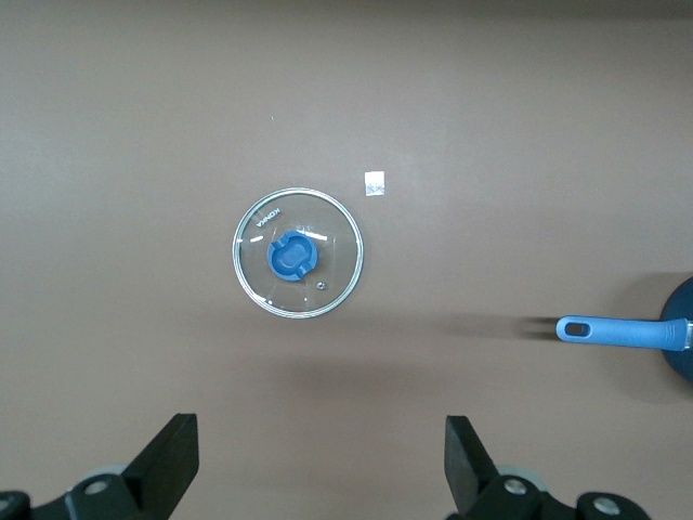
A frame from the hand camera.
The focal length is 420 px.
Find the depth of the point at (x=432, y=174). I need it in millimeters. It's about 547 millimeters away.
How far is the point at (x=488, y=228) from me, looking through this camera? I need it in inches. I'd estimate 21.6 inches.
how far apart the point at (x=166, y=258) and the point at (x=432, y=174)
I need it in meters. I get 0.374 meters.
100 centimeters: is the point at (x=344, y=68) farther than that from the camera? Nope
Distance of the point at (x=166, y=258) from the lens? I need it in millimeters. It's 567 millimeters away.
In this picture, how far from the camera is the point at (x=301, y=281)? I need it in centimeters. 56.3 centimeters from the camera.
